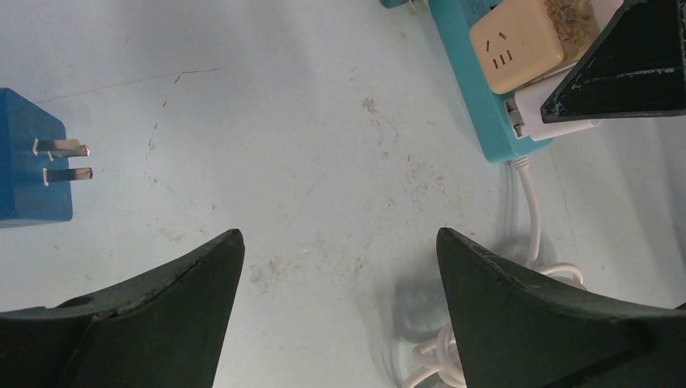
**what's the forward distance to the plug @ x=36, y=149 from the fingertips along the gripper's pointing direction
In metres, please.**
roughly 0.045 m

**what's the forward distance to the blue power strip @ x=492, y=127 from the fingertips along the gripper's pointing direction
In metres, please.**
roughly 0.143 m

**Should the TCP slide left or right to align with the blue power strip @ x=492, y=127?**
right

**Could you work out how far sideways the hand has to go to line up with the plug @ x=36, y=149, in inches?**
5.9 in left

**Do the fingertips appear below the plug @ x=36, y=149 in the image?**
yes

